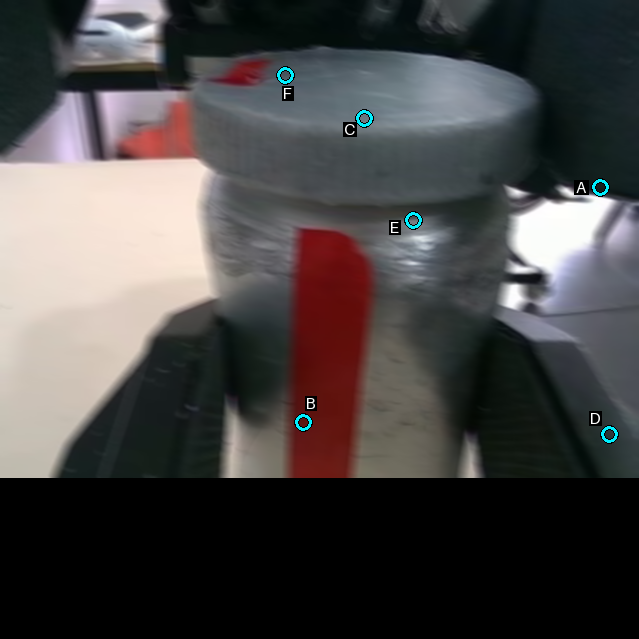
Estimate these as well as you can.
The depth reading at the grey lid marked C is 6.5cm.
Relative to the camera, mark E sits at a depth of 6.9cm.
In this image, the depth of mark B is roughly 7.9cm.
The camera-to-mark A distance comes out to 6.9cm.
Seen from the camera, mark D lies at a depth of 6.1cm.
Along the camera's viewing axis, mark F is 8.2cm out.
